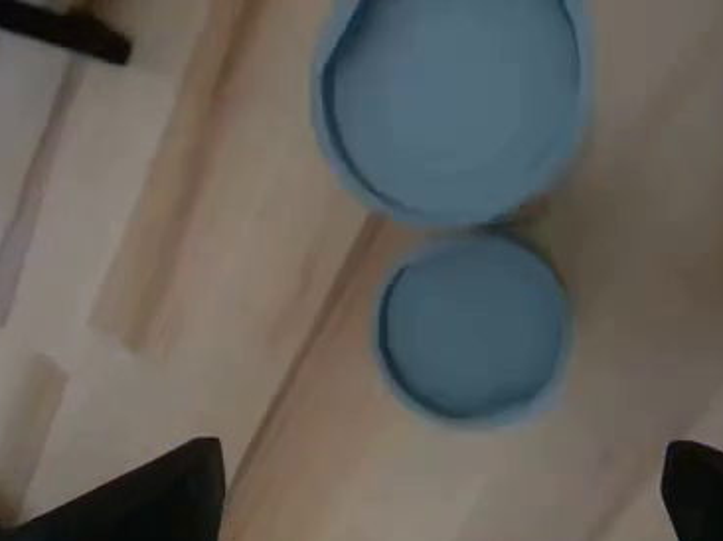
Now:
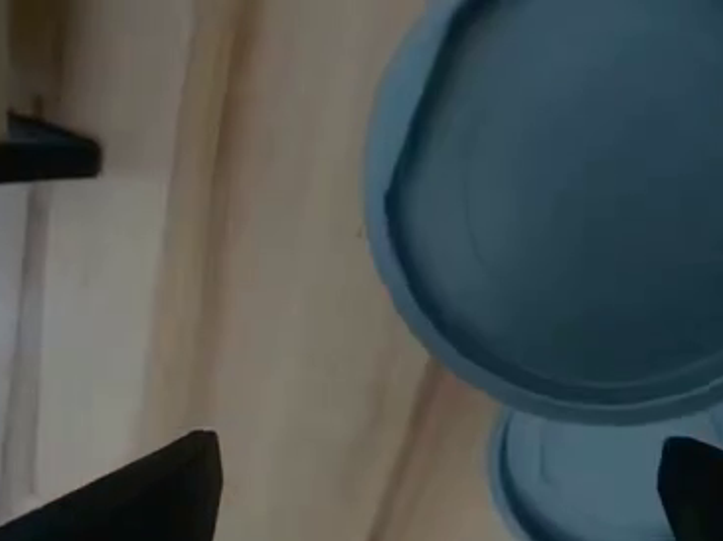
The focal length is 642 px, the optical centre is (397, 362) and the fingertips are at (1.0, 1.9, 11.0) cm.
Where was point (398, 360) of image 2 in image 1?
[330, 234]
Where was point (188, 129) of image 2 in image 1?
[204, 47]
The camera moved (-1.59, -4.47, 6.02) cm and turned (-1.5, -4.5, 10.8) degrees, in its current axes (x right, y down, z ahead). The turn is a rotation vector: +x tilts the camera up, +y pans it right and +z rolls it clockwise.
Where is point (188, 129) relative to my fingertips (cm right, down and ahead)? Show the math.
In image 1: (204, 47)
Lens distortion: small
Corrected for the turn = (204, 47) rotated by (1.5, 4.5, -10.8) degrees = (200, 71)
Parallax in y = 71 - 129 = -58 px
Pixels from centre = 71 - 362 = -291 px
Depth = (focal length * move down - pixels from centre * move ahead) / parallax = (642 * (-4.47) - (-291) * 6.02) / (-58) = (-2869.74 - (-1751.82)) / (-58) = -1117.92 / (-58) = 19.3 cm
Right of the camera = (x - centre x) * depth / focal length = (188 - 397) * 19.3 / 642 = -6.3 cm
Down from the camera = (y - centre y) * depth / focal length = (129 - 362) * 19.3 / 642 = -7.0 cm
From the fingertips = (right, down, depth) - fingertips = (-6.3, -7.0, 19.3) - (1.0, 1.9, 11.0) = (-7.3, -8.9, 8.3) cm
Between the fingers? no
